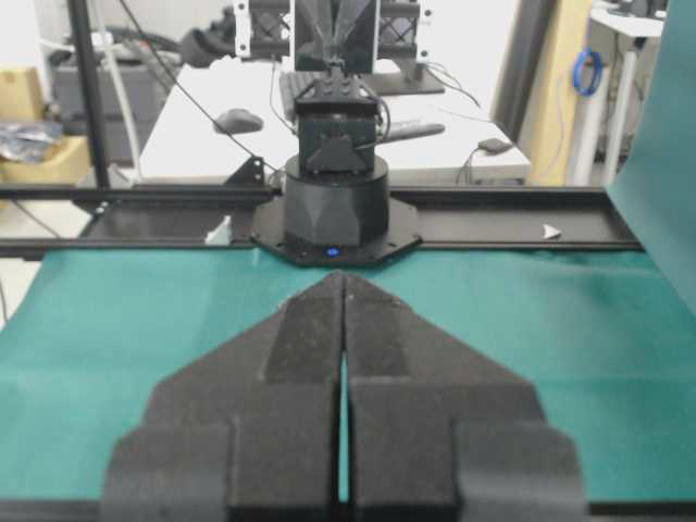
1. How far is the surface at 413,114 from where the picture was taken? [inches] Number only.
50.2
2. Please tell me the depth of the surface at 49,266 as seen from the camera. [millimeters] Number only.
760
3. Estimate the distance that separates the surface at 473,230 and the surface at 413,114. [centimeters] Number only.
48.0
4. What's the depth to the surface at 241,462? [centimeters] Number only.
7.9
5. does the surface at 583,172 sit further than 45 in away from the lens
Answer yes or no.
yes
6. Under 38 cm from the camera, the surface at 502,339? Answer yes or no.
no
